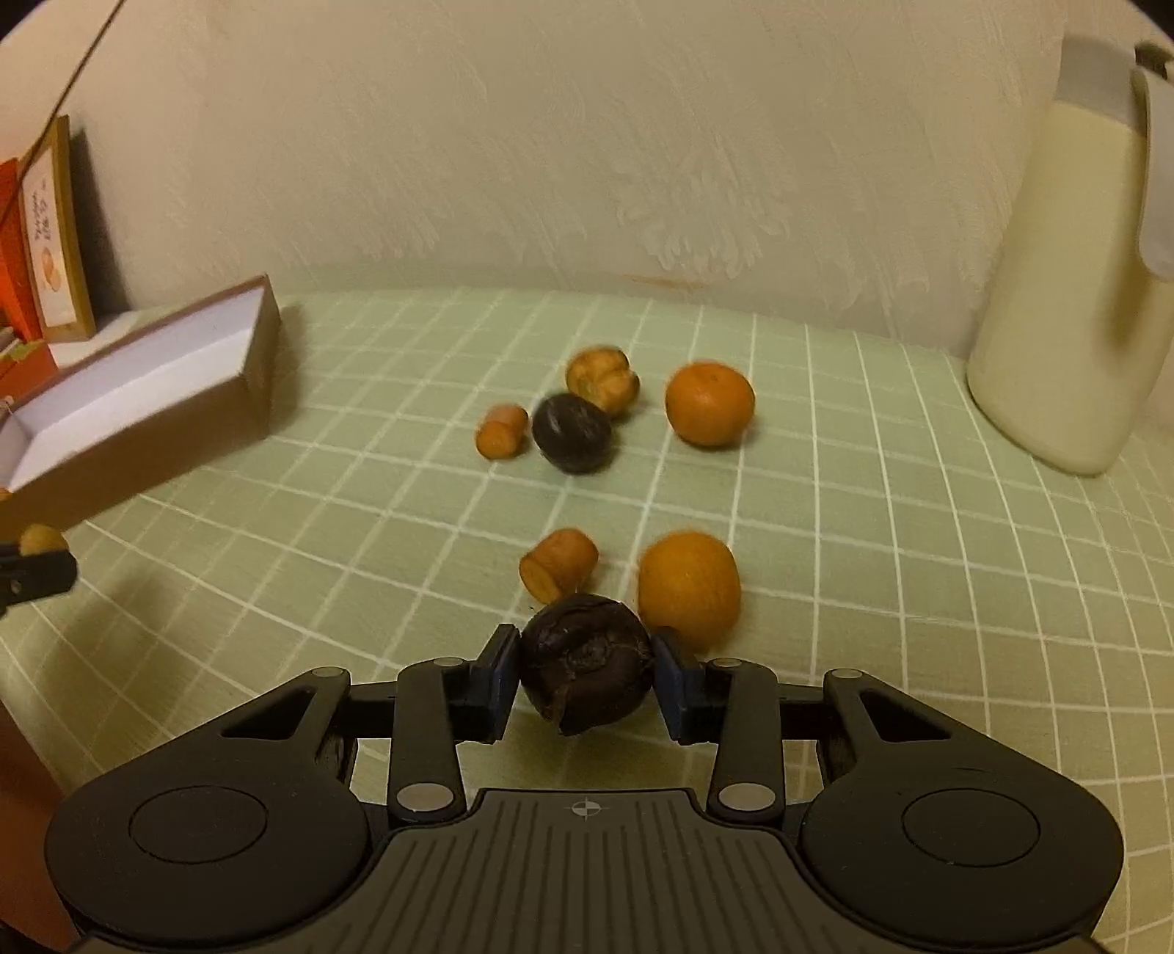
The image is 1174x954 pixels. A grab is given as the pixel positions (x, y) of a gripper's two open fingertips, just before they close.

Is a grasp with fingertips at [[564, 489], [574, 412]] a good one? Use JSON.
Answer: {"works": true}

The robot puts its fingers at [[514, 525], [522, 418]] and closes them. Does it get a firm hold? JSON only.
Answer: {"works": false, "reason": "slips"}

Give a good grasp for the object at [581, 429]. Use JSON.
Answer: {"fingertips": [[544, 486], [629, 426]]}

